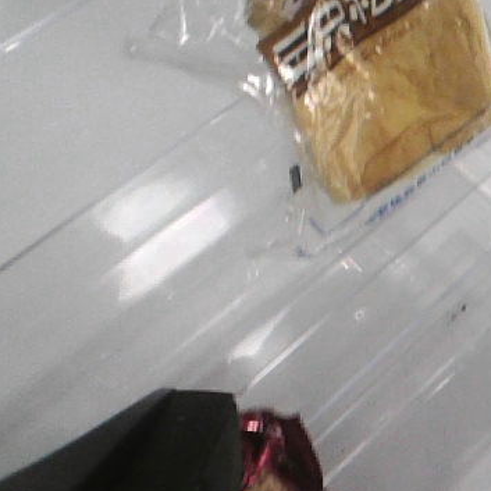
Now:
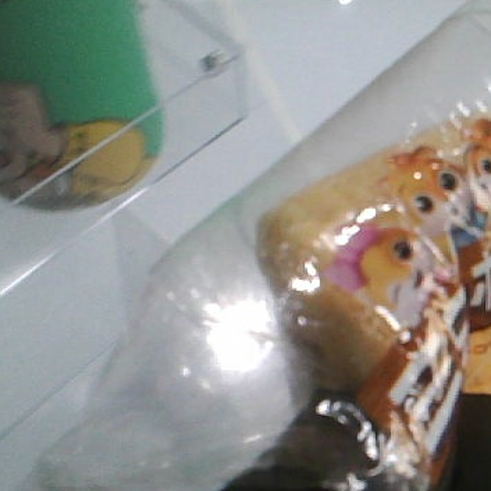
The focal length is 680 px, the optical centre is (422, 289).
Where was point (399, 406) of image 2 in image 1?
moved
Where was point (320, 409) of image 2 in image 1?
moved
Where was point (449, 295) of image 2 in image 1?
moved
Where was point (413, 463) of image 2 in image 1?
moved
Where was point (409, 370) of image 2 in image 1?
moved
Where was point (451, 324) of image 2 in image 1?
moved
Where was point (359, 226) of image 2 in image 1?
out of view
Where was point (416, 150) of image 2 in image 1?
out of view
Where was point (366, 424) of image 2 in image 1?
moved
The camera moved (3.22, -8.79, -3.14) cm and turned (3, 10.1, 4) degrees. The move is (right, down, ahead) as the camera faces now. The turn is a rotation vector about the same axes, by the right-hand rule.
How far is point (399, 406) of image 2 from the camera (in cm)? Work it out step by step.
Match in image 1: it moved, so can't triangulate
Depth ≈ 9.3 cm
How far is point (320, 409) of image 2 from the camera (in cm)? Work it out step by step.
Match in image 1: it moved, so can't triangulate
Depth ≈ 9.5 cm
